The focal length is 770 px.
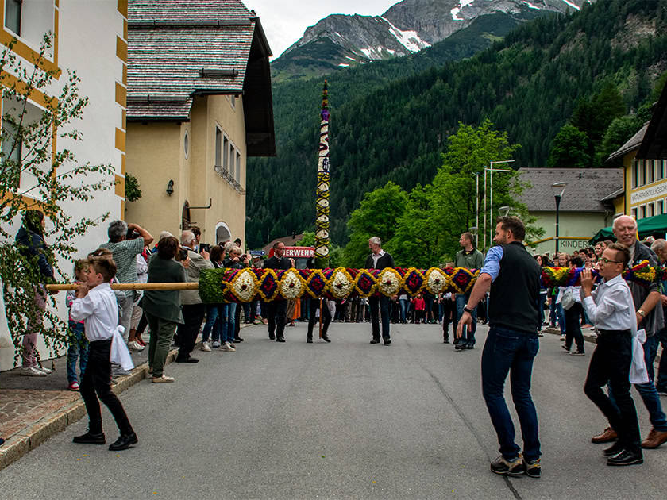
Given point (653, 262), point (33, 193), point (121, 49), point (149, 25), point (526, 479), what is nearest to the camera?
point (526, 479)

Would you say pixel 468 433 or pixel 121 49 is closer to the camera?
pixel 468 433

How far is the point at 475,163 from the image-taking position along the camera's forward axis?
5429cm

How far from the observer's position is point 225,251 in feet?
49.8

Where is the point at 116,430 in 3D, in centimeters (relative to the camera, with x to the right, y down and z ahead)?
(-204, 170, 715)

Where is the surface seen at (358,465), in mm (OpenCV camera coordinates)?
(191, 1661, 5964)

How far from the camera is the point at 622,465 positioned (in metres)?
6.15

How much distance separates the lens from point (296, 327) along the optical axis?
2224 centimetres

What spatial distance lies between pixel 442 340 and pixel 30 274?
37.1ft

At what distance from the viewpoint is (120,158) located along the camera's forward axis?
14.7 metres

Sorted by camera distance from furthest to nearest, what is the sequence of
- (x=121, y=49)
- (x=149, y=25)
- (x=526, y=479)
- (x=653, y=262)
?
(x=149, y=25)
(x=121, y=49)
(x=653, y=262)
(x=526, y=479)

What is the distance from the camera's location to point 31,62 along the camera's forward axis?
11071mm

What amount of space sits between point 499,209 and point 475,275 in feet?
139

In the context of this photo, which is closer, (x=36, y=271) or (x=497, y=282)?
(x=497, y=282)

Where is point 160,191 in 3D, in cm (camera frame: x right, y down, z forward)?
(-533, -180, 2353)

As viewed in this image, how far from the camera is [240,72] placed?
80.1ft

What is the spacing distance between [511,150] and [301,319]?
106 ft

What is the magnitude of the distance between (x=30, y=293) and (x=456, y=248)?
4991cm

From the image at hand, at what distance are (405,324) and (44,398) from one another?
18.7 metres

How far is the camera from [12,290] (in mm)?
8079

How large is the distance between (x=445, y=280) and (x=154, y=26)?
21.1 metres

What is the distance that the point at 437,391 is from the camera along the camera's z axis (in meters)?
9.39

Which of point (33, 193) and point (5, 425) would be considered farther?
point (33, 193)
